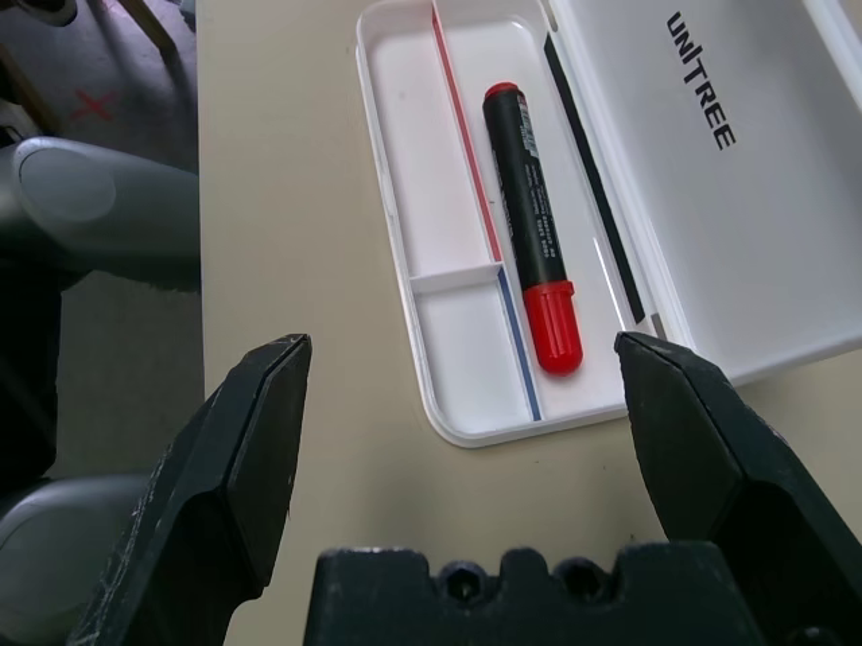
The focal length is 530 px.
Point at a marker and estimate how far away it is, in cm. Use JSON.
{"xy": [546, 288], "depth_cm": 19.5}
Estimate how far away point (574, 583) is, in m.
0.062
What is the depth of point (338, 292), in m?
0.211
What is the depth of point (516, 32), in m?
0.245
